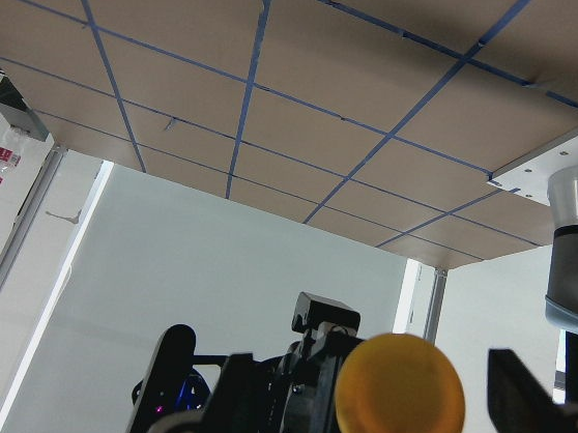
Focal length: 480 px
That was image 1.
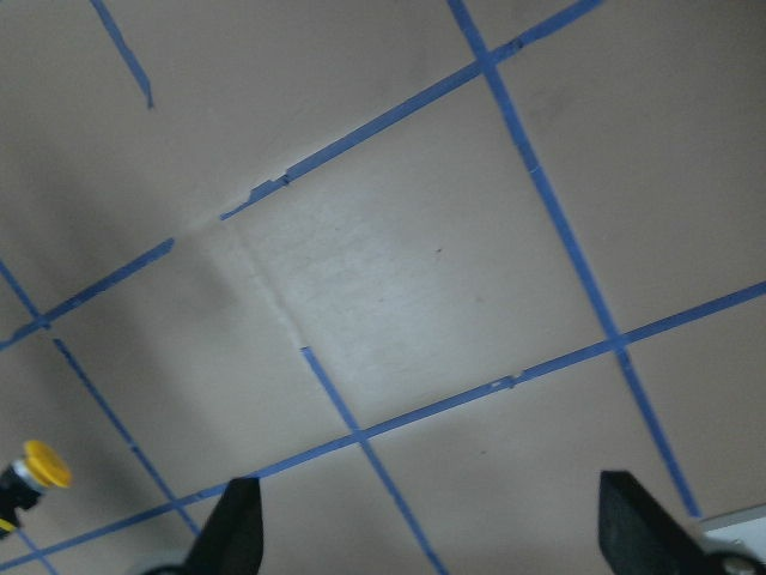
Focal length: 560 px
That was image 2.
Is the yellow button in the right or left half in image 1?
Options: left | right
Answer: right
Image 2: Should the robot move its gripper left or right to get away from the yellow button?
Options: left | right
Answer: right
